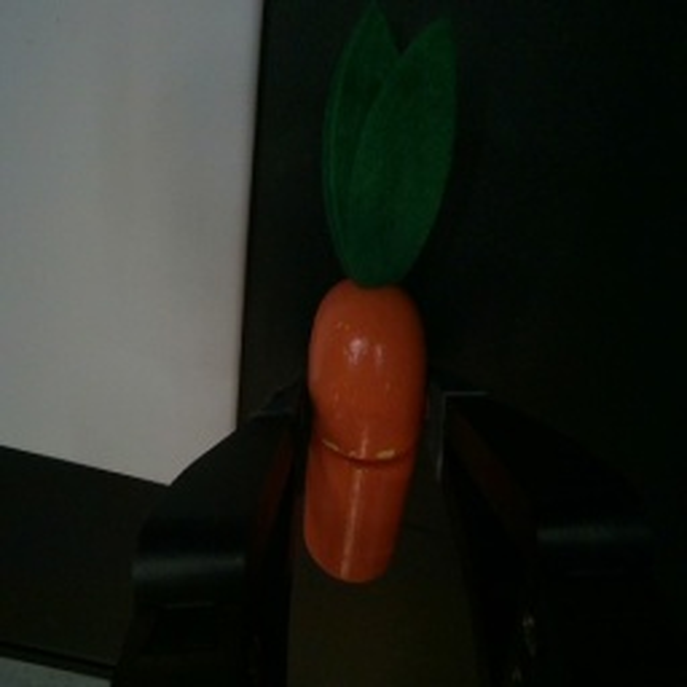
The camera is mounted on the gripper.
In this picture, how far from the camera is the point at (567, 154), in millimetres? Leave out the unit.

117

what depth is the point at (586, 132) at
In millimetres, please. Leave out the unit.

115

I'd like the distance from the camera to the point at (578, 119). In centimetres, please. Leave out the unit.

11

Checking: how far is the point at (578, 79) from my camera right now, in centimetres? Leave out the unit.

11

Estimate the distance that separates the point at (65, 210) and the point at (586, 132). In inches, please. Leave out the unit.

6

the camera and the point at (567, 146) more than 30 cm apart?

No

